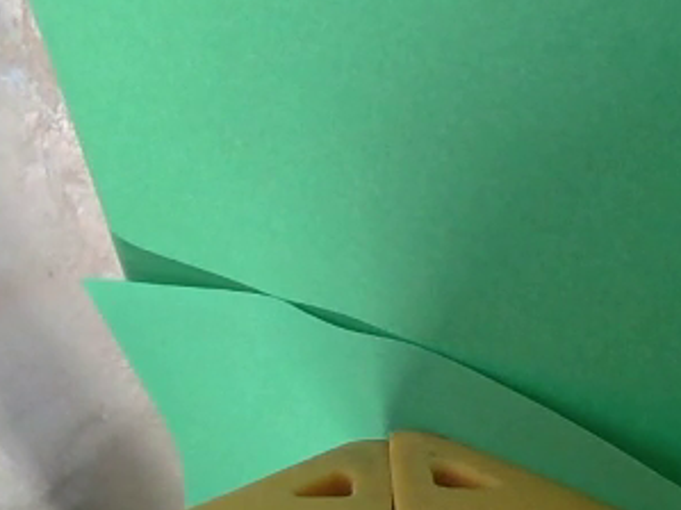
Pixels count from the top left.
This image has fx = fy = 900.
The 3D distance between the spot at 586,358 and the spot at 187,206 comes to 55 mm.
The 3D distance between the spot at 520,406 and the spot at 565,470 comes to 7 mm.
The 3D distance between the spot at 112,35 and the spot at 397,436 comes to 55 mm.
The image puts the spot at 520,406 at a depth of 78 mm.
